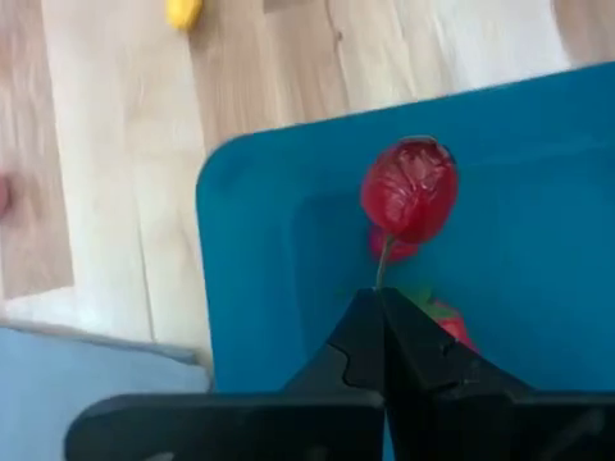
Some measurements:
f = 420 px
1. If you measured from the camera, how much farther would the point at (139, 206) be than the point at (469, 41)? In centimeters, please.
3.8 cm
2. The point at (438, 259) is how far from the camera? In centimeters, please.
18.3 cm
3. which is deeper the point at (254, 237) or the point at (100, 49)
the point at (100, 49)
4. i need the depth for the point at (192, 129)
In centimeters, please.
22.2 cm
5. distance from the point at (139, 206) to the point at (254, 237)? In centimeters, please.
9.0 cm
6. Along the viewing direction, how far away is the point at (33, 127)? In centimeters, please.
24.9 cm
